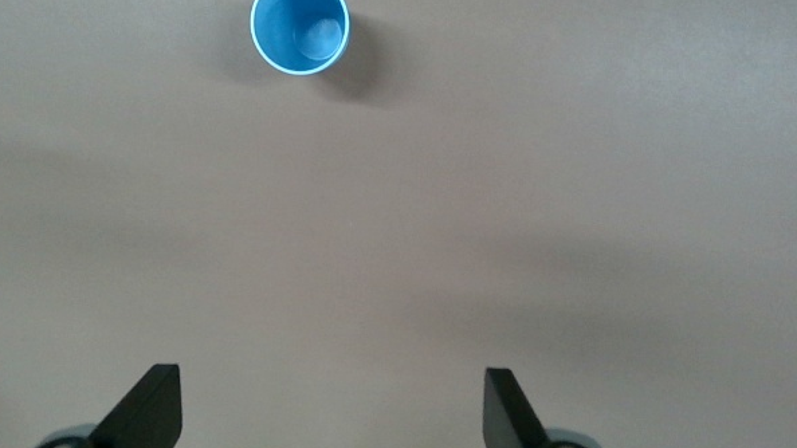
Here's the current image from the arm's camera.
Counting only the direction the gripper points, the whole cup is ahead of the jaw tips by 36.2 cm.
Horizontally, the whole cup is offset from the gripper to the left.
On the wrist cam picture, the whole cup is away from where the fingers aim, vertically, by 18.7 cm up.
